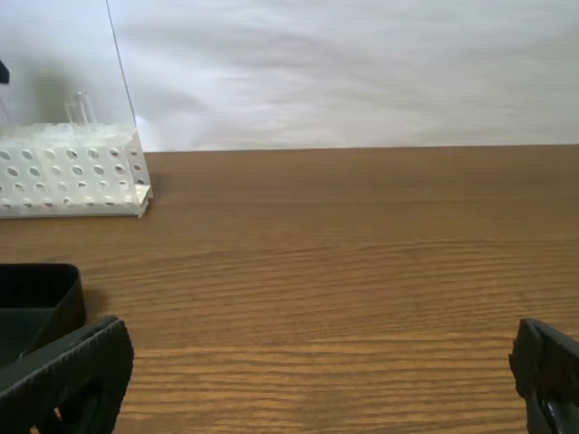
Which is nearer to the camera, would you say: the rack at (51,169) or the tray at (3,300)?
tray
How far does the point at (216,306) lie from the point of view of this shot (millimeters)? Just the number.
346
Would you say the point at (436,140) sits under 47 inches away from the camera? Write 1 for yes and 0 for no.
1
